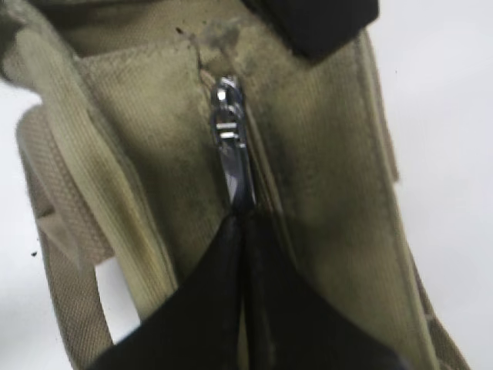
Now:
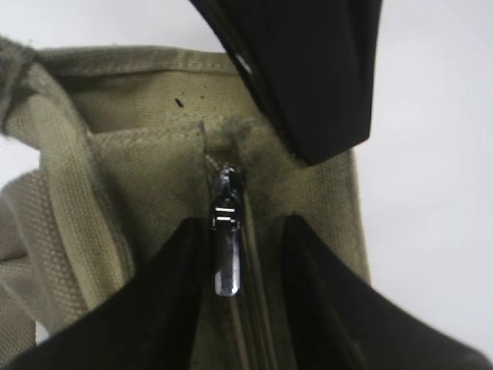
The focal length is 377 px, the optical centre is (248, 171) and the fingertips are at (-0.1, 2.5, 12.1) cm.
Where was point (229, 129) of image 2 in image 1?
[212, 34]
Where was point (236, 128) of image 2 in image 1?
[220, 31]
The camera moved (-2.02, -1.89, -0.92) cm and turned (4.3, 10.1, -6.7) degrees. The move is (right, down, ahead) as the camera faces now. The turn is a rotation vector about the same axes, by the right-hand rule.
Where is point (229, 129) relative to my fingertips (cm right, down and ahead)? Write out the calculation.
Same point in image 1: (212, 34)
Lens distortion: small
With the camera's turn undone = (212, 34) rotated by (-4.3, -10.1, 6.7) degrees = (160, 55)
Shift in y = 55 - 129 = -74 px
Pixels from centre = 55 - 171 = -116 px
Depth = (focal length * move down - pixels from centre * move ahead) / shift = (377 * (-1.89) - (-116) * (-0.92)) / (-74) = (-712.53 - 106.72) / (-74) = -819.25 / (-74) = 11.1 cm
Right of the camera = (x - centre x) * depth / focal length = (229 - 248) * 11.1 / 377 = -0.6 cm
Down from the camera = (y - centre y) * depth / focal length = (129 - 171) * 11.1 / 377 = -1.2 cm
Offset = (right, down, depth) - fingertips = (-0.6, -1.2, 11.1) - (-0.1, 2.5, 12.1) = (-0.5, -3.7, -1.0) cm
Between the fingers? no
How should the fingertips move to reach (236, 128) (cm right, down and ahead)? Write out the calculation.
Same point in image 1: (220, 31)
Lens distortion: small
With the camera's turn undone = (220, 31) rotated by (-4.3, -10.1, 6.7) degrees = (168, 53)
Shift in y = 53 - 128 = -75 px
Pixels from centre = 53 - 171 = -118 px
Depth = (focal length * move down - pixels from centre * move ahead) / shift = (377 * (-1.89) - (-118) * (-0.92)) / (-75) = (-712.53 - 108.56) / (-75) = -821.09 / (-75) = 10.9 cm
Right of the camera = (x - centre x) * depth / focal length = (236 - 248) * 10.9 / 377 = -0.3 cm
Down from the camera = (y - centre y) * depth / focal length = (128 - 171) * 10.9 / 377 = -1.2 cm
Offset = (right, down, depth) - fingertips = (-0.3, -1.2, 10.9) - (-0.1, 2.5, 12.1) = (-0.2, -3.7, -1.2) cm
Between the fingers? no
